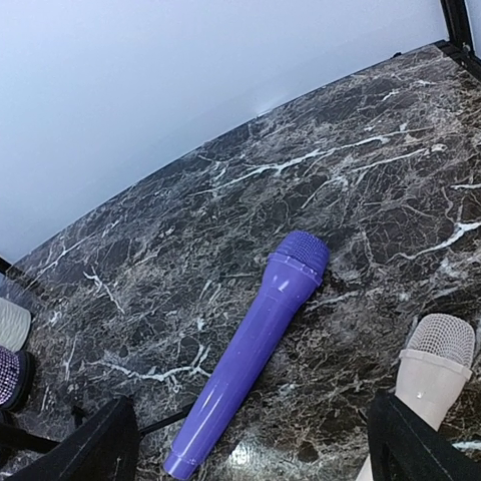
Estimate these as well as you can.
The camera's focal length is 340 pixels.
Operator: In a left-right flipped copy of this image, is the beige microphone at column 432, row 366 to the right or left of the gripper?
1: right
2: left
Robot: 2
Operator: Were the purple microphone at column 252, row 351 and the beige microphone at column 432, row 366 swapped, would the camera then see the beige microphone at column 432, row 366 to the right or left of the purple microphone at column 252, row 351?
1: right
2: left
Robot: 2
